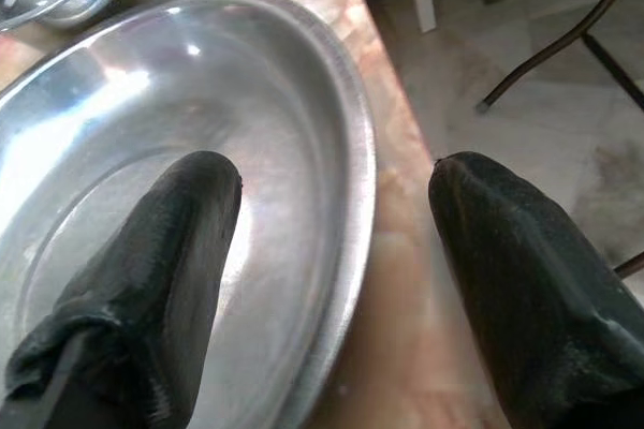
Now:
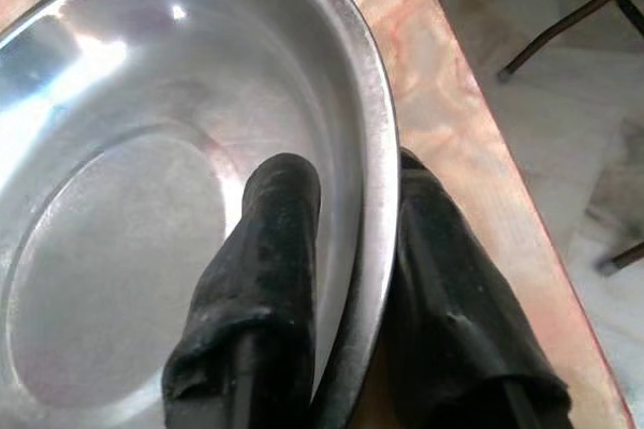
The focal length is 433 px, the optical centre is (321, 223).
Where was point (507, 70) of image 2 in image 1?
[485, 102]
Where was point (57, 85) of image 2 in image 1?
[41, 127]
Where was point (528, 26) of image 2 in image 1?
[504, 61]
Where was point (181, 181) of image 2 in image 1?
hidden
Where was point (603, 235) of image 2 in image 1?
hidden
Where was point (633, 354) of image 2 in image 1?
hidden
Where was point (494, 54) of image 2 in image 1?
[472, 87]
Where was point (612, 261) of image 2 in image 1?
hidden
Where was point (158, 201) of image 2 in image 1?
hidden
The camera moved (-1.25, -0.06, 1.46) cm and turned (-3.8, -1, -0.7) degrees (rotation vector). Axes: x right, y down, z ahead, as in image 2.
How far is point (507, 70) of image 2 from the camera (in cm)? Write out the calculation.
Match in image 1: (485, 102)
Lens distortion: small
Without the rotation = (485, 102) rotated by (3.8, 1, 0.7) degrees = (499, 72)
Shift in x = 499 − 507 = -8 px, too small to triangulate
Estimated depth ≈ 91.7 cm
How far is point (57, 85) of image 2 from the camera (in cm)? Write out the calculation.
Match in image 1: (41, 127)
Lens distortion: small
Without the rotation = (41, 127) rotated by (3.8, 1, 0.7) degrees = (48, 94)
Shift in x = 48 − 57 = -9 px, too small to triangulate
Estimated depth ≈ 16.6 cm
